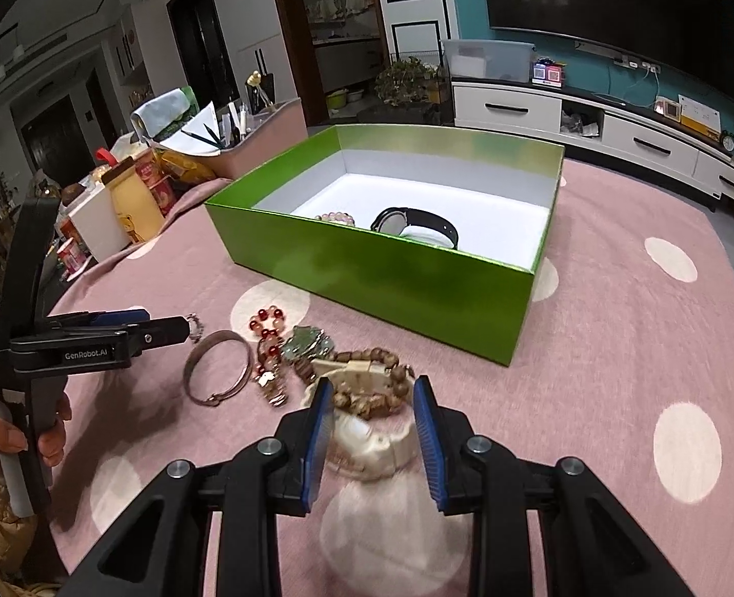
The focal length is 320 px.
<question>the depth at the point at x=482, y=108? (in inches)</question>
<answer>56 in</answer>
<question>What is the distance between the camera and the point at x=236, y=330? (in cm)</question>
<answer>24 cm</answer>
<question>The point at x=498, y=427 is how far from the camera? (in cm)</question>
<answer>15 cm</answer>
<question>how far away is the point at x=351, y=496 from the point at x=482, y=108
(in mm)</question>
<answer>1827 mm</answer>
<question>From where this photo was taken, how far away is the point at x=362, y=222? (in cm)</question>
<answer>31 cm</answer>
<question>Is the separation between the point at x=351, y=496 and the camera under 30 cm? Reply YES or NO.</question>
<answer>YES</answer>
